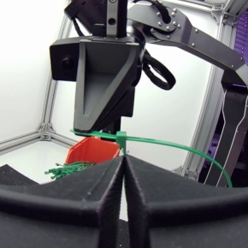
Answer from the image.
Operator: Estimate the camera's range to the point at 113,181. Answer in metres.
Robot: Estimated at 0.066 m.
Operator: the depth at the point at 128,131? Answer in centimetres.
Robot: Approximately 85.9 cm.
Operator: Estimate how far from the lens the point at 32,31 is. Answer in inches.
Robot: 25.7 in or so.
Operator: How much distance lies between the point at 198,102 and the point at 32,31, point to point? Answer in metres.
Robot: That's roughly 0.750 m.
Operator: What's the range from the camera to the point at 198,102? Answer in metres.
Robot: Estimated at 0.767 m.
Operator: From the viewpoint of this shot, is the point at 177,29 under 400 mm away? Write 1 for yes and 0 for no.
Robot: 1
